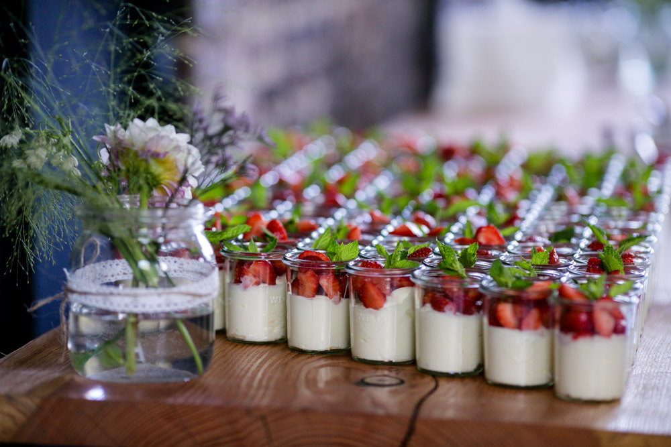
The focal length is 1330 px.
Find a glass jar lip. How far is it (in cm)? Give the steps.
Location: (253, 256)
Edge pixels: (222, 254), (294, 248)
Apparent size = √((294 − 222)² + (254 − 248)²) = 72 px
Physical size ≈ 7.1 cm
Depth = focal length × physical size / apparent size = 1330 × 7.1 / 72 = 131.2 cm
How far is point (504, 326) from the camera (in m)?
1.170
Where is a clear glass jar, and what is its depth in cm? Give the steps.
Location: (142, 293)
Edge pixels: (134, 381), (150, 199)
Apparent size = √((150 − 134)² + (381 − 199)²) = 183 px
Physical size ≈ 16.5 cm
Depth = focal length × physical size / apparent size = 1330 × 16.5 / 183 = 119.9 cm
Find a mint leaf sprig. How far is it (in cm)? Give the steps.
Location: (399, 255)
Edge pixels: (378, 253), (428, 245)
Apparent size = √((428 − 378)² + (253 − 245)²) = 51 px
Physical size ≈ 4.8 cm
Depth = focal length × physical size / apparent size = 1330 × 4.8 / 51 = 125.2 cm
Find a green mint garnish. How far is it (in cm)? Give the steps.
Location: (226, 234)
Edge pixels: (207, 238), (251, 227)
Apparent size = √((251 − 207)² + (238 − 227)²) = 45 px
Physical size ≈ 4.5 cm
Depth = focal length × physical size / apparent size = 1330 × 4.5 / 45 = 133.0 cm
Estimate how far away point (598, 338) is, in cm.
114.0
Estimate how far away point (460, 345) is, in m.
1.208
